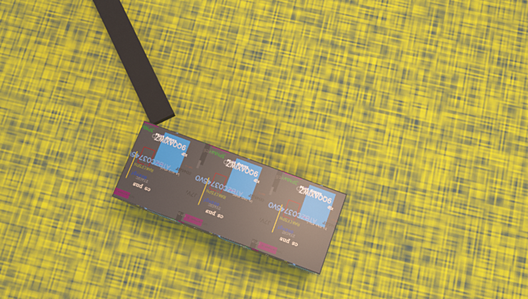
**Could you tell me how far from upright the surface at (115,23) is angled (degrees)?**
Approx. 90°

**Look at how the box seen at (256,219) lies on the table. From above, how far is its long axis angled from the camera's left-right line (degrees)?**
Approx. 20°

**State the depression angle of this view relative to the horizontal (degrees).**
Approx. 78°

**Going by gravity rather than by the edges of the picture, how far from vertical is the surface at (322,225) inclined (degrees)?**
Approx. 90°

